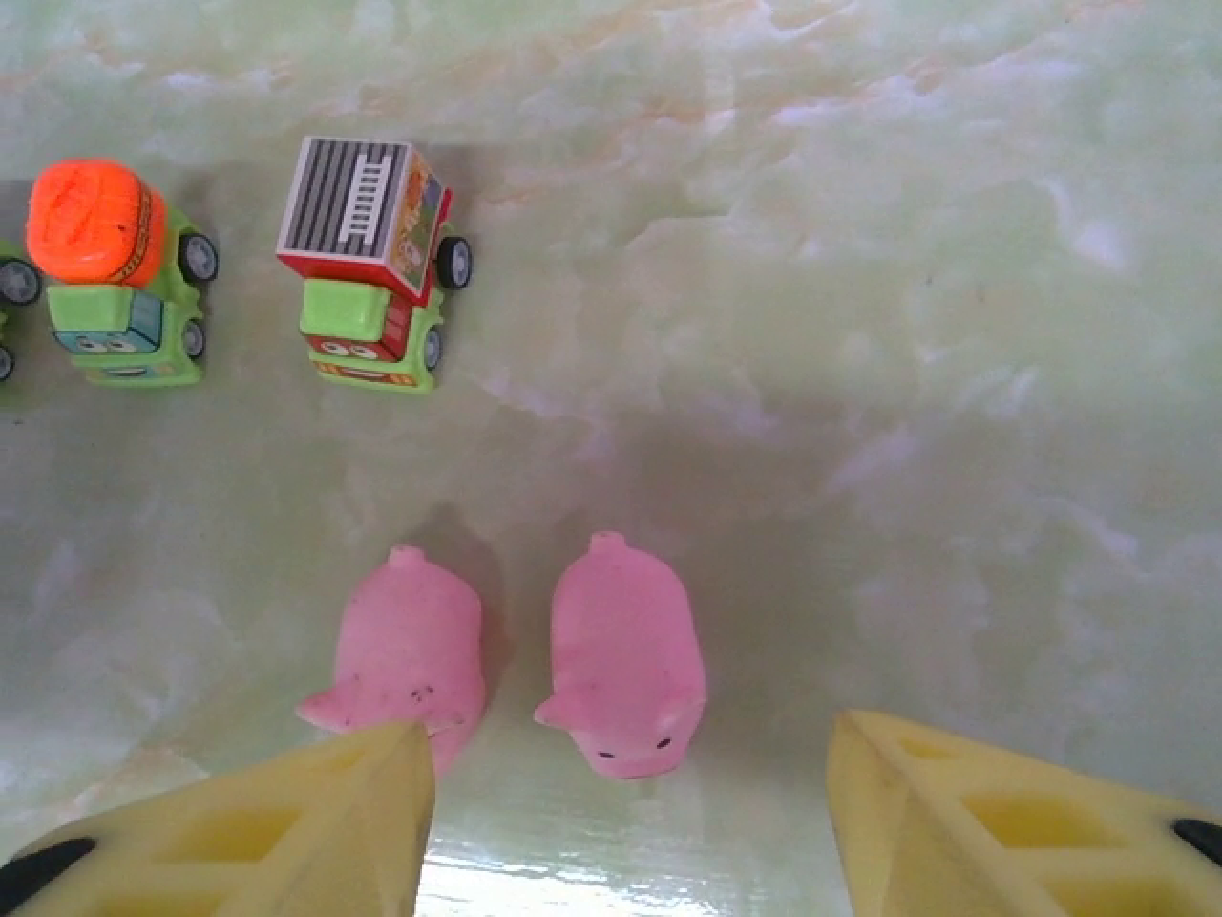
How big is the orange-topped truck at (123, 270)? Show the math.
Actual size: about 5.4 cm
Edges: (123, 167), (123, 384)
Apparent size = 384 - 167 = 217 px
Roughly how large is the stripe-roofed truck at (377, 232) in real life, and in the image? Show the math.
Actual size: about 5.6 cm
Edges: (356, 385), (390, 144)
Apparent size = sqrt((390 - 356)^2 + (385 - 144)^2) = 243 px
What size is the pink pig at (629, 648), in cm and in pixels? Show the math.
Actual size: about 4.5 cm
Edges: (609, 777), (645, 552)
Apparent size = sqrt((645 - 609)^2 + (777 - 552)^2) = 228 px
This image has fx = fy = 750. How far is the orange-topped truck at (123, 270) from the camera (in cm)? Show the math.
Distance from the camera = focal length * actual size / apparent size = 750 * 5.4 / 217 = 18.7 cm
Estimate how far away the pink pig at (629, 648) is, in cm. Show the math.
Distance from the camera = focal length * actual size / apparent size = 750 * 4.5 / 228 = 14.8 cm
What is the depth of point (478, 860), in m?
0.165
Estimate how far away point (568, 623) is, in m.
0.149
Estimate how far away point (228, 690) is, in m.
0.181
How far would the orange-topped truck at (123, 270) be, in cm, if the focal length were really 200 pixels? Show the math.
Distance from the camera = focal length * actual size / apparent size = 200 * 5.4 / 217 = 5.0 cm
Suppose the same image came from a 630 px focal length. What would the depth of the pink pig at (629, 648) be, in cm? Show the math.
Distance from the camera = focal length * actual size / apparent size = 630 * 4.5 / 228 = 12.4 cm
